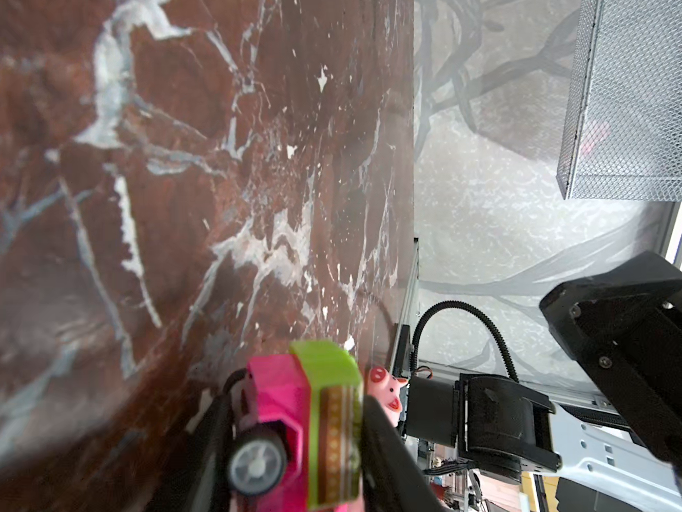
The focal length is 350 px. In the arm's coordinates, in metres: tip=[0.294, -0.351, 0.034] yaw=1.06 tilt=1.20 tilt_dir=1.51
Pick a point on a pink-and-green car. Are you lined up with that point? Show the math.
Pink-and-green car: at (300, 428)
Where the gripper would land if it went straight down: (224, 397)
Offset right in the image: about -0.014 m (as if seen from straight overhead; perspective puts the point's pixel right of the landing spot)
Offset up in the image: about 0.007 m (as if seen from straight overhead; perspective puts the point's pixel below the landing spot)
Image right, in the arm's axes = (cos(yaw), sin(yaw)) = (cos(1.06), sin(1.06)) = (0.489, 0.872)
Image up, in the arm's axes = (-sin(yaw), cos(yaw)) = (-0.872, 0.489)
Move = offset right * image right + offset up * image up = -0.014 * (0.489, 0.872) + 0.007 * (-0.872, 0.489) = (-0.013, -0.009) m
Goal = tip + move = (0.294, -0.351) + (-0.013, -0.009) = (0.281, -0.360) m
Distance to move = sqrt((-0.013)^2 + (-0.009)^2) = 0.016 m
Lined up (within 0.02 m)? 0.016 < 0.02, so yes
